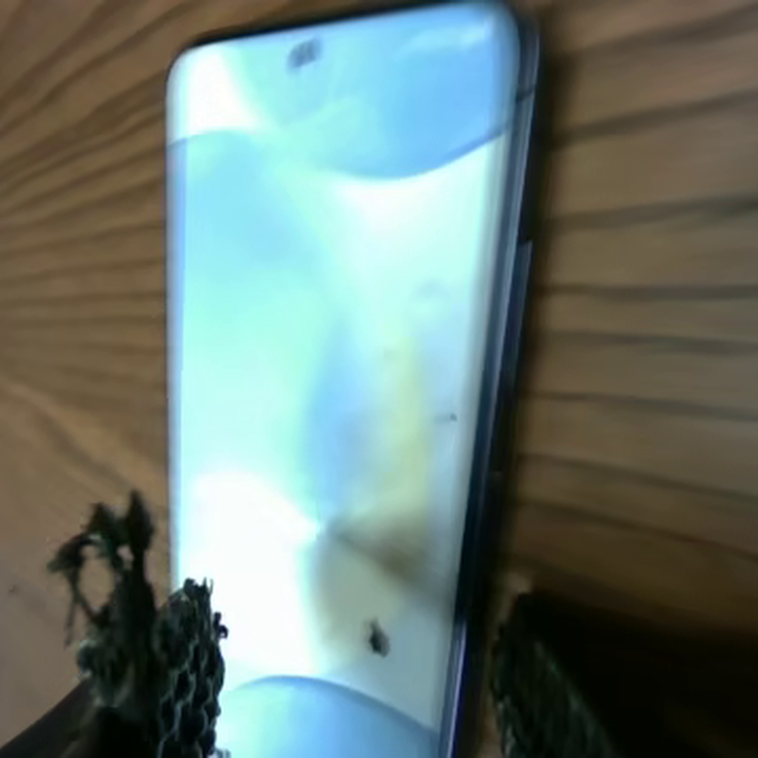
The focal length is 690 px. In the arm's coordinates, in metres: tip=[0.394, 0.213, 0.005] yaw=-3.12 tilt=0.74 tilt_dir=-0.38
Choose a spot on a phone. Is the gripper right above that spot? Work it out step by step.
Phone: at (352, 116)
Where the gripper would land: (421, 599)
Gap right in the image ≈ -0.014 m
Gap up in the image ≈ 0.070 m
Image right, in the arm's axes = (cos(yaw), sin(yaw)) = (cos(-3.12), sin(-3.12)) = (-1.000, -0.022)
Image up, in the arm's axes = (-sin(yaw), cos(yaw)) = (0.022, -1.000)
Move = gap right × image right + gap up × image up = -0.014 × (-1.000, -0.022) + 0.070 × (0.022, -1.000) = (0.016, -0.070) m
Goal = tip + move = (0.394, 0.213) + (0.016, -0.070) = (0.410, 0.143) m
Length of the move = √(0.016² + (-0.070)²) = 0.072 m
Lined up (within 0.02 m)? 0.072 ≥ 0.02, so no
